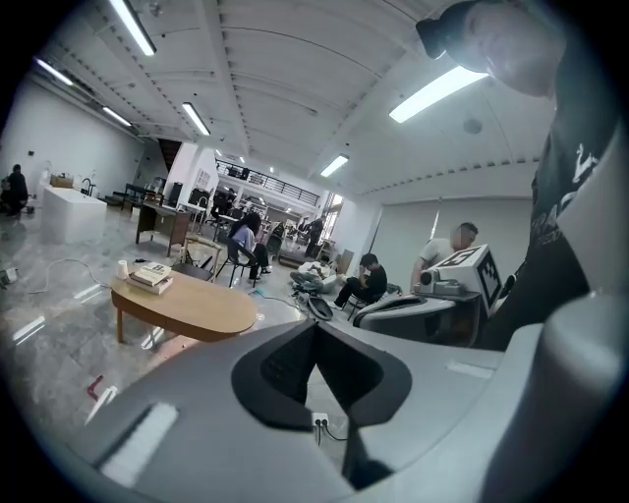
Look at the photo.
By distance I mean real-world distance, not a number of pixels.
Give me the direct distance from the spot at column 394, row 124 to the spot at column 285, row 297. About 3090 millimetres
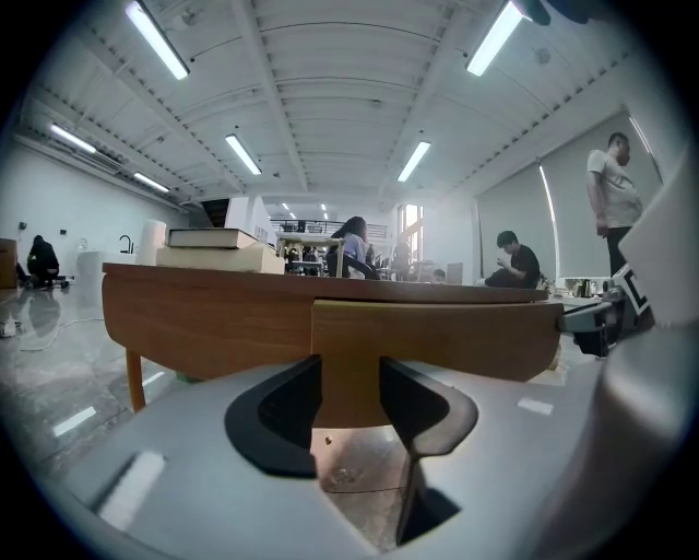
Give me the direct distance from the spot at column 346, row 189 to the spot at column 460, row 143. About 2889 millimetres
